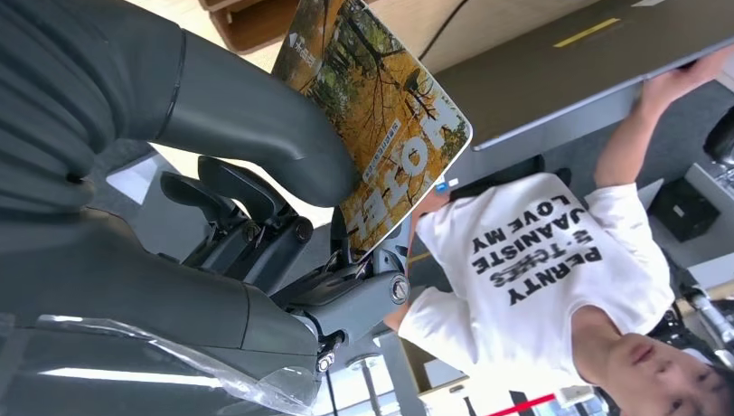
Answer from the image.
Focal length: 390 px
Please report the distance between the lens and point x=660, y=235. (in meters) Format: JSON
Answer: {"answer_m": 2.60}
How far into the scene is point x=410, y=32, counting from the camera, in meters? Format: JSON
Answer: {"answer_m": 0.45}
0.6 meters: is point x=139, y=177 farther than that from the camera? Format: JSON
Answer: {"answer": true}
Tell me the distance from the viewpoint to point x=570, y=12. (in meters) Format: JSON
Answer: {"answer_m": 0.48}
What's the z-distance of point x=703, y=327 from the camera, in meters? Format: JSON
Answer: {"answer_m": 1.71}
